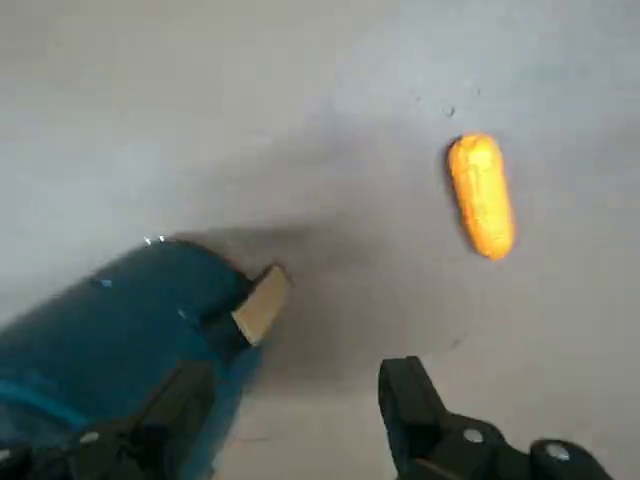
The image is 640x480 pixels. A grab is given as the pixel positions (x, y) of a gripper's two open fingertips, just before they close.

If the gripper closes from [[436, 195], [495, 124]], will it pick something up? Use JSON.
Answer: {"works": true}

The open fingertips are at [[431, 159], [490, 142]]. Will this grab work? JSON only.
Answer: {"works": false, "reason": "off_balance"}

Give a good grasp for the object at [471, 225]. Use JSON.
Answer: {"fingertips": [[447, 206], [511, 187]]}

